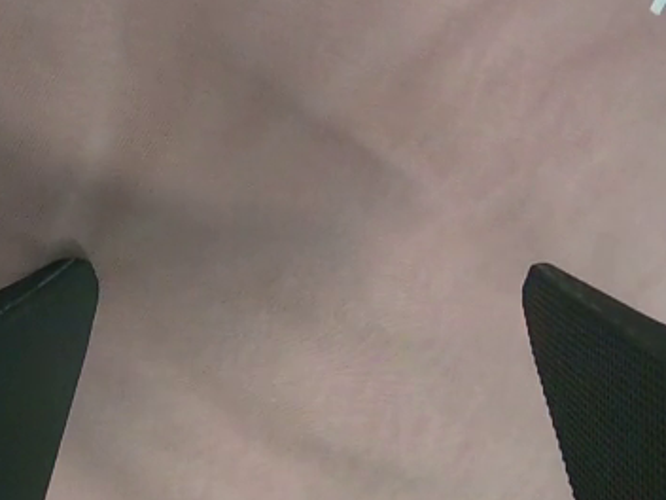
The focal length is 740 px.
Prompt: Report the depth value at the spot at (502, 459). I need it in inches. Leave out the unit.
Response: 10.7

Prompt: How far is the spot at (65, 226) to the spot at (131, 203)? I need it in inches. Leave out the unit.
Response: 0.5

Prompt: I want to know how far the spot at (38, 389) is from the camera. I need it in inches. Leave out the unit.
Response: 4.9

Prompt: Compute the depth of the spot at (131, 203) in camera coordinates. I need it in inches. Leave out the unit.
Response: 5.8

Prompt: How far would I have to move to get from the spot at (69, 213) to the spot at (61, 108) in a straight line? I need it in inches. Leave out the unit.
Response: 0.9

Prompt: What distance is the spot at (69, 213) from the camera at? I need it in inches. Leave out the unit.
Response: 5.6

Prompt: Quick one: the spot at (61, 108) nearer the lens than the spot at (559, 116)?
Response: yes

